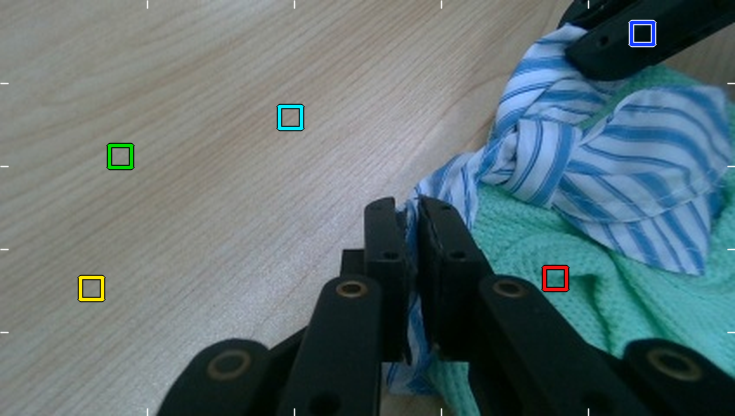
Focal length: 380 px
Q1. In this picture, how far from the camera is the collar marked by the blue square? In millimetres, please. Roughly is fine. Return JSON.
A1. {"value_mm": 112}

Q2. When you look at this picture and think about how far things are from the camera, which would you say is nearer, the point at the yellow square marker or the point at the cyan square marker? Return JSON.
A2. {"value": "point at the yellow square marker"}

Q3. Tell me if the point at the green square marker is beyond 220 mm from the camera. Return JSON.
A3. {"value": false}

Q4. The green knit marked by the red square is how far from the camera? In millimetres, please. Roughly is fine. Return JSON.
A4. {"value_mm": 98}

